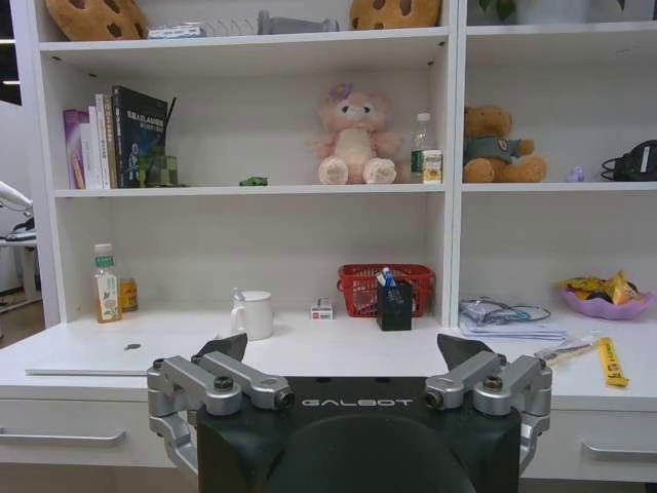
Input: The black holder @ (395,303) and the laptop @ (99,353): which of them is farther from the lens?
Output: the black holder
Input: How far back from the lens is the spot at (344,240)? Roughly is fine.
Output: 121 cm
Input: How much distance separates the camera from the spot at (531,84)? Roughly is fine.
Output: 112 cm
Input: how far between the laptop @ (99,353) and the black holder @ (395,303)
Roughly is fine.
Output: 65 cm
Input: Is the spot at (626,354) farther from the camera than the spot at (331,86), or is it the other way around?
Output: the spot at (331,86)
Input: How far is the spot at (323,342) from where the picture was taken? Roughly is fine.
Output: 89 cm
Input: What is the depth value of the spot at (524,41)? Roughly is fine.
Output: 92 cm
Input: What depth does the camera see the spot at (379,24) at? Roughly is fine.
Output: 99 cm
